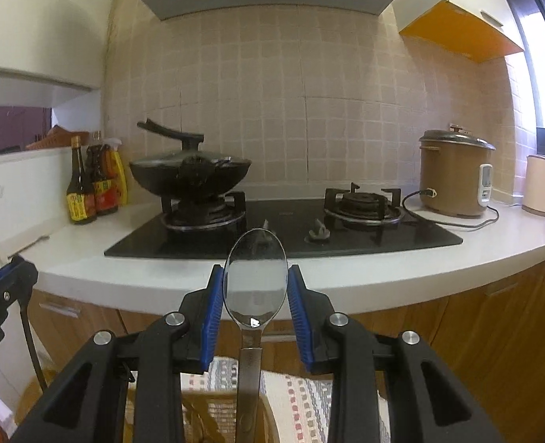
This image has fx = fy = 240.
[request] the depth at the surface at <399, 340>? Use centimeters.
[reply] 6.7
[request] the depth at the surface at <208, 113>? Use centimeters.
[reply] 78.5
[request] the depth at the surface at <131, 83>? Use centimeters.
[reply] 72.7
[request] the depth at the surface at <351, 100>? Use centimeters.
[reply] 78.0
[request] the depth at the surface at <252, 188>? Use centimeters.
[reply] 86.0
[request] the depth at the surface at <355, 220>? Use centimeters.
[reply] 53.5
